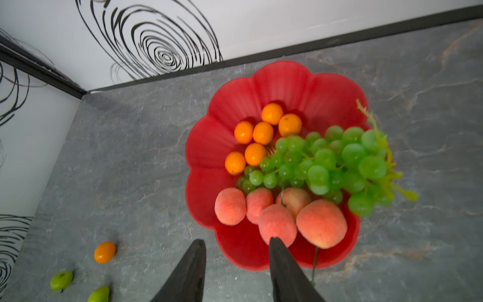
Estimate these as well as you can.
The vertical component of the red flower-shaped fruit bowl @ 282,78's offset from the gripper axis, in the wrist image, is 0.06 m up.
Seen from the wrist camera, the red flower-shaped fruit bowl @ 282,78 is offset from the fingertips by 0.07 m right.
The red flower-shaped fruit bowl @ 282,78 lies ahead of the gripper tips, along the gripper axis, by 0.20 m.
